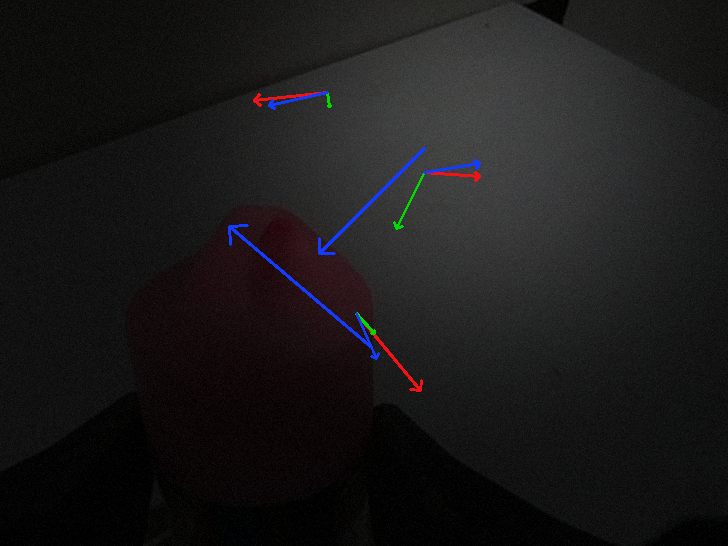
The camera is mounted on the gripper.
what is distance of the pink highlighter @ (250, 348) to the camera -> roughly 11.6 cm
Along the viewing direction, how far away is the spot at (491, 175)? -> roughly 48.3 cm
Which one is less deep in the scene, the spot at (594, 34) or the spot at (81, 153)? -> the spot at (81, 153)
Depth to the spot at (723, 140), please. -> roughly 53.8 cm
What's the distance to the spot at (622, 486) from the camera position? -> roughly 32.5 cm
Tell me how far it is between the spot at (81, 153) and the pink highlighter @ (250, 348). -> roughly 38.6 cm
